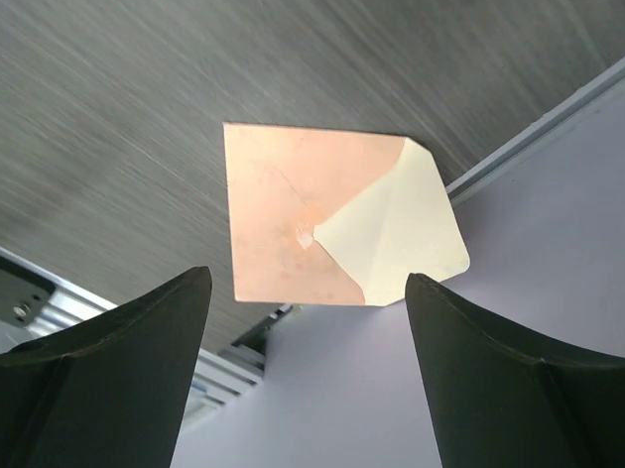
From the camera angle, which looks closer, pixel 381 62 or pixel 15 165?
pixel 381 62

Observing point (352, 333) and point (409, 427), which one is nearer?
point (409, 427)

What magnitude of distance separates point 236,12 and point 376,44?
77 millimetres

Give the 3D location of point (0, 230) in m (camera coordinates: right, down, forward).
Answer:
(-0.240, -0.003, 0.296)

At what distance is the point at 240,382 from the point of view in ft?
1.393

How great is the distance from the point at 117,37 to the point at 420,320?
0.215 metres

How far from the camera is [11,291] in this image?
1.081ft

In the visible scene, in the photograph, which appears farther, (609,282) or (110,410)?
(609,282)

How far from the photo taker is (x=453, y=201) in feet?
0.954

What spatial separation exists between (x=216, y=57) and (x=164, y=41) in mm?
29

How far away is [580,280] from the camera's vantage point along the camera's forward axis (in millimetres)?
211

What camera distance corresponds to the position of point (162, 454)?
0.348ft

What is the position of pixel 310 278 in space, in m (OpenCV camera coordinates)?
(-0.002, 0.037, 0.324)

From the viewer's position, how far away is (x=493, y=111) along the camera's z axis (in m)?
0.238

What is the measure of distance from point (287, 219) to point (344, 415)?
155mm

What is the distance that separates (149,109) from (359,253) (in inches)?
7.01

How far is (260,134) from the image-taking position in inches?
9.70

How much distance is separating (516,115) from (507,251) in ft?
0.284

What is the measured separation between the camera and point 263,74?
225 millimetres

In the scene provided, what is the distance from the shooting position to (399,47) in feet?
0.705

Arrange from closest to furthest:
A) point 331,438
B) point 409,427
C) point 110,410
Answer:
1. point 110,410
2. point 409,427
3. point 331,438

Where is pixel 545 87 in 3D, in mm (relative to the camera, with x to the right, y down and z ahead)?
(139, -87, 229)

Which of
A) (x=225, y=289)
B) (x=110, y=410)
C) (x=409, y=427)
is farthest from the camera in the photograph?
(x=225, y=289)
